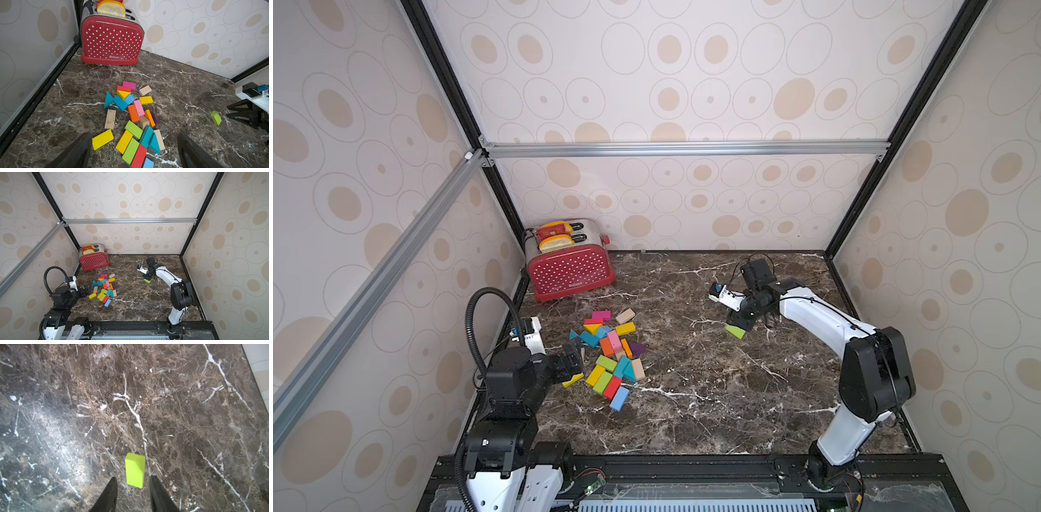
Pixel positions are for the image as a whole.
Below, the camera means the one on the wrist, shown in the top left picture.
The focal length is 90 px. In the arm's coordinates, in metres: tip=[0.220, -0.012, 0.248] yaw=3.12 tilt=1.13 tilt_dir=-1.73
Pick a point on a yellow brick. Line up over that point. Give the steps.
Yellow brick: pixel (102, 139)
Spot straight below the gripper: (110, 151)
Offset right in the image ≈ -0.030 m
Offset up in the image ≈ 0.028 m
Image right, in the arm's axes = (cos(yaw), sin(yaw)) = (cos(3.12), sin(3.12)) = (-1.000, 0.022)
Image up, in the arm's axes = (-sin(yaw), cos(yaw)) = (-0.022, -1.000)
Move = offset right * image right + offset up * image up = -0.030 * (-1.000, 0.022) + 0.028 * (-0.022, -1.000) = (0.029, -0.029) m
New position = tip + move = (0.220, -0.012) + (0.029, -0.029) = (0.249, -0.041) m
Length of the move = sqrt(0.029^2 + (-0.029)^2) = 0.041 m
Lined up before moving (within 0.02 m)? 0.041 >= 0.02, so no
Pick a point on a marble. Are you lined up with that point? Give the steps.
Marble: pixel (121, 117)
Spot straight below the gripper: (110, 151)
Offset right in the image ≈ 0.025 m
Offset up in the image ≈ 0.100 m
Image right, in the arm's axes = (cos(yaw), sin(yaw)) = (cos(3.12), sin(3.12)) = (-1.000, 0.022)
Image up, in the arm's axes = (-sin(yaw), cos(yaw)) = (-0.022, -1.000)
Move = offset right * image right + offset up * image up = 0.025 * (-1.000, 0.022) + 0.100 * (-0.022, -1.000) = (-0.027, -0.099) m
New position = tip + move = (0.220, -0.012) + (-0.027, -0.099) = (0.193, -0.111) m
Length of the move = sqrt((-0.027)^2 + (-0.099)^2) = 0.103 m
Lined up (within 0.02 m)? 0.103 >= 0.02, so no
